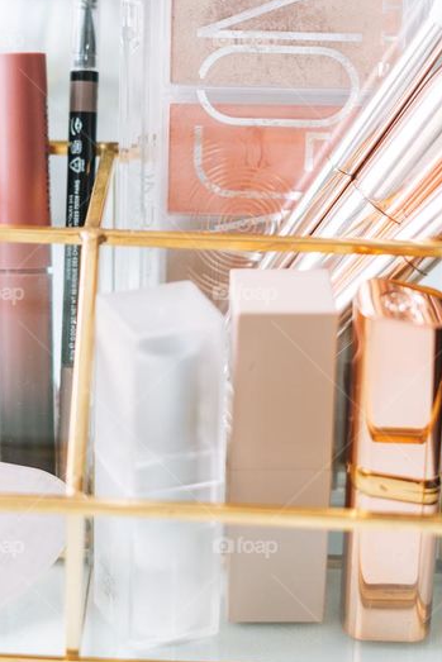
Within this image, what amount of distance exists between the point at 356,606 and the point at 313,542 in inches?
0.8

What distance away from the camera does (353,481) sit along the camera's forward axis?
398 millimetres

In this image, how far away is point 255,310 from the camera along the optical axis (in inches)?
14.6

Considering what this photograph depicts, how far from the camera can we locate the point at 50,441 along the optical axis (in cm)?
44

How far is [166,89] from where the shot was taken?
43 cm

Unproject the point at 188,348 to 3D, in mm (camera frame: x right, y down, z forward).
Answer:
(-7, 4, 375)

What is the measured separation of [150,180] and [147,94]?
22 mm

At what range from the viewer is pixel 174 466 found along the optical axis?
0.38m

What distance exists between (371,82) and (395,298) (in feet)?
0.22

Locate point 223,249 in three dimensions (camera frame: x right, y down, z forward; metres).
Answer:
(0.00, -0.02, 0.41)

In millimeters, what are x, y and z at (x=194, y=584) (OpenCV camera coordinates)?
(-6, 59, 401)

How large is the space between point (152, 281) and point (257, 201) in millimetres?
36

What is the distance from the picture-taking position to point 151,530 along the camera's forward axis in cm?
39

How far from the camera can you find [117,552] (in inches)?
15.8

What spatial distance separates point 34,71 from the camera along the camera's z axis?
0.41 meters

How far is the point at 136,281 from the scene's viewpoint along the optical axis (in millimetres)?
447

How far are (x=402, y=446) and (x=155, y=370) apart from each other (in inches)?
2.4

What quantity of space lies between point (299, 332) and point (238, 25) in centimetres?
9
